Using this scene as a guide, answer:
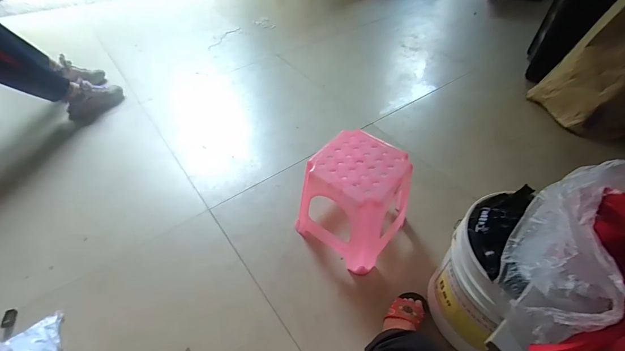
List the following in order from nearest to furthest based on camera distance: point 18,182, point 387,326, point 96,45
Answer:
1. point 387,326
2. point 18,182
3. point 96,45

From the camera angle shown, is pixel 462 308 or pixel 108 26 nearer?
pixel 462 308

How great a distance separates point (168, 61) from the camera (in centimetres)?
176.3

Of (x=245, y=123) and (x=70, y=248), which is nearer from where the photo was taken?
(x=70, y=248)

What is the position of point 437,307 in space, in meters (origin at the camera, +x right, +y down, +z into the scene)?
(0.330, 0.347, 0.833)

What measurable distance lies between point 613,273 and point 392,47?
1.80 m

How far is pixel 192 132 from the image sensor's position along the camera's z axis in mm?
1409

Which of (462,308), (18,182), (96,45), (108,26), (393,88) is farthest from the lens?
(108,26)

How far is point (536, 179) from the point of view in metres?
0.98

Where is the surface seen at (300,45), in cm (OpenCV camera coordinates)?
(-7.1, -79.8, 193.8)

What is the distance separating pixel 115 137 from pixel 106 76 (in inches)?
18.28

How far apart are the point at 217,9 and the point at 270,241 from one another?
1939 millimetres

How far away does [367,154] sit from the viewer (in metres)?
0.90

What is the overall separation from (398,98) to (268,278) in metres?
1.08

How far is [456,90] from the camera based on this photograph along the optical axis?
1.68m

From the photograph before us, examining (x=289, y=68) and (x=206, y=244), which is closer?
(x=206, y=244)

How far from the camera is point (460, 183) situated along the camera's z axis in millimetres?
1264

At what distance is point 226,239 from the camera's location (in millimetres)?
1039

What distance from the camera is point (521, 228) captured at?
0.38 metres

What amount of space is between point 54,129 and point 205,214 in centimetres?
93.4

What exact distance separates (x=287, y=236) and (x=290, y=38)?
1.44 meters

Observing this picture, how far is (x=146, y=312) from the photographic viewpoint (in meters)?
0.88

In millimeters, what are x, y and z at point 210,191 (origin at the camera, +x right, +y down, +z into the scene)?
(-376, 60, 1171)
